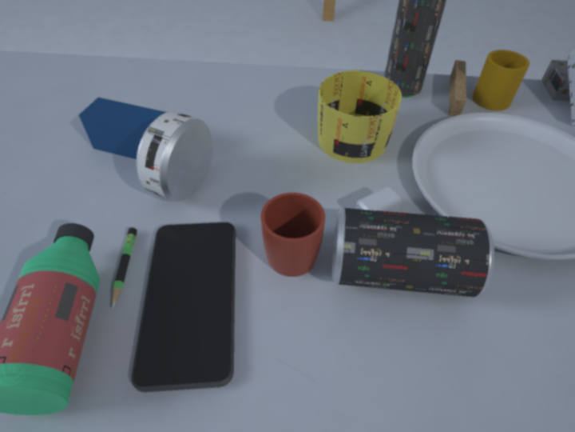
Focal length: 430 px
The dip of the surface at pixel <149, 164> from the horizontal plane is 61°.
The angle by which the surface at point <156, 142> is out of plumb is 59°.
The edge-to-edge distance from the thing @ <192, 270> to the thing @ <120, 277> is 0.8 inches.
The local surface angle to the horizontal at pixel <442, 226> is 7°.
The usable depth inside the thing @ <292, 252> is 2.2 inches.
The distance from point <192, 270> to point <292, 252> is 3.8 inches.
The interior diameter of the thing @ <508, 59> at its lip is 1.6 inches.
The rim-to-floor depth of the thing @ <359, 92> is 2.5 inches.
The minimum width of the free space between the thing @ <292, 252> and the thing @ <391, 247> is 0.4 inches.
